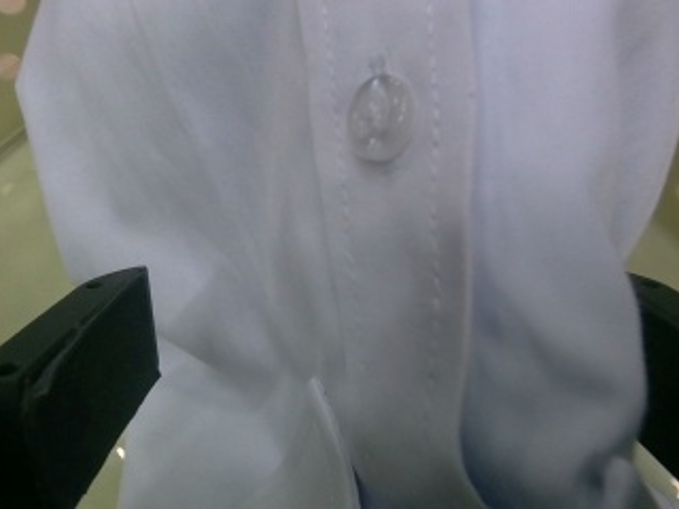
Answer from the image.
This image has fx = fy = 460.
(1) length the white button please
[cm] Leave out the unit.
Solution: 1.1
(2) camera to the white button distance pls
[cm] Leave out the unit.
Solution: 5.4
